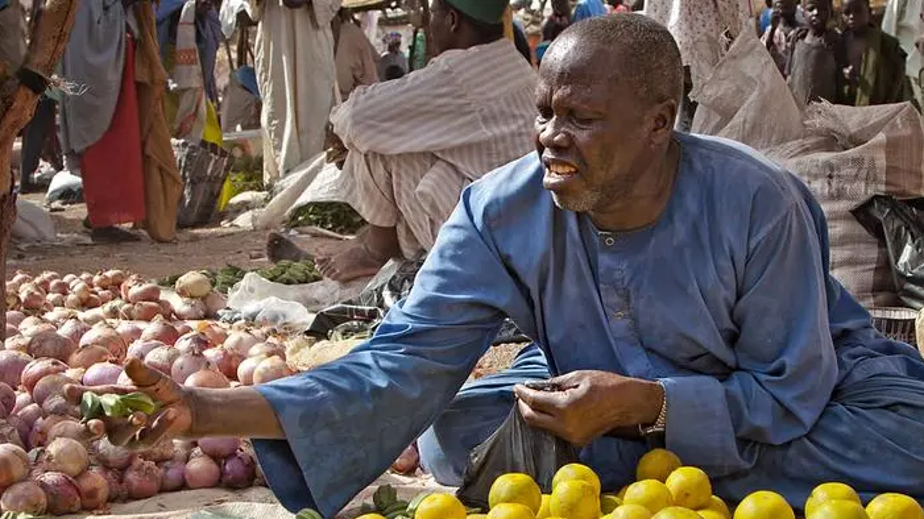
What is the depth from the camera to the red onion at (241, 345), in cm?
474.6
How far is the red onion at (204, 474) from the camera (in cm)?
351.8
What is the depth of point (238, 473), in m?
3.54
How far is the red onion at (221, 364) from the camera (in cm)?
444.5
